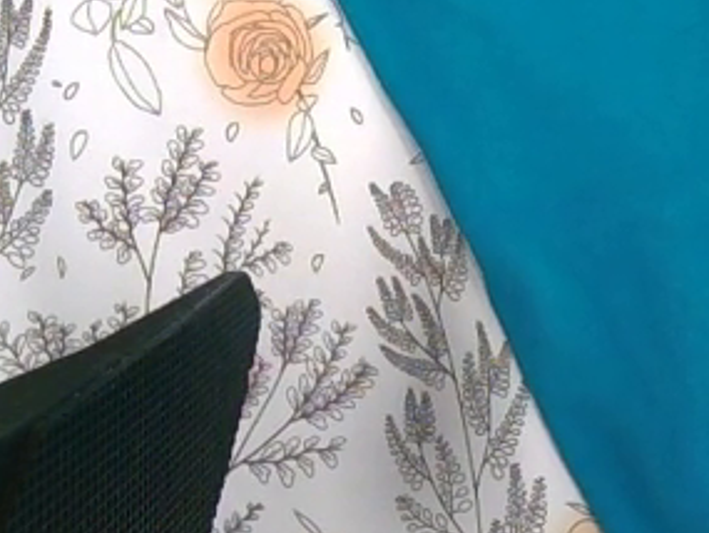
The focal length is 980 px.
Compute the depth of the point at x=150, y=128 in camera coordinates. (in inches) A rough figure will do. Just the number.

10

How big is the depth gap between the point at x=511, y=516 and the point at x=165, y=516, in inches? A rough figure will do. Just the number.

4

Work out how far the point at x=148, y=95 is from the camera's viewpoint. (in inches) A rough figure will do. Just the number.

10

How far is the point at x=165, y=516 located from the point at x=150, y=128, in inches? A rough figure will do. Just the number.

5

